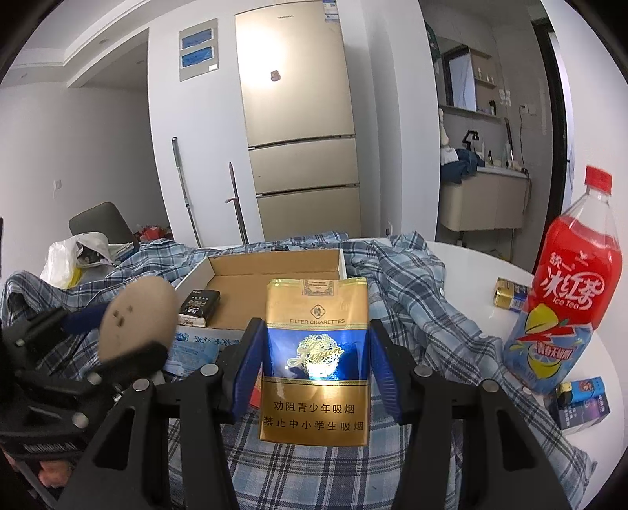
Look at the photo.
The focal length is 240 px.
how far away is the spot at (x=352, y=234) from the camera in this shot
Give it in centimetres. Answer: Its depth is about 126.4 centimetres.
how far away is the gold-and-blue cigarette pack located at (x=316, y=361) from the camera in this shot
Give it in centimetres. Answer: Its depth is about 10.5 centimetres.
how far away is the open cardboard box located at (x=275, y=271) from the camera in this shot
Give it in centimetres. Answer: Its depth is about 40.5 centimetres.
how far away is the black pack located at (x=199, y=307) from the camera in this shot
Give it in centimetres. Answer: Its depth is about 30.1 centimetres.
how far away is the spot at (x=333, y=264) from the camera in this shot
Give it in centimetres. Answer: Its depth is about 39.2 centimetres.
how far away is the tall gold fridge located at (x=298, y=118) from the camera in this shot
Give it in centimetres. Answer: Its depth is about 99.0 centimetres.
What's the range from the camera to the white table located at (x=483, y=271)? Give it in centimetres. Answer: Approximately 35.3 centimetres.
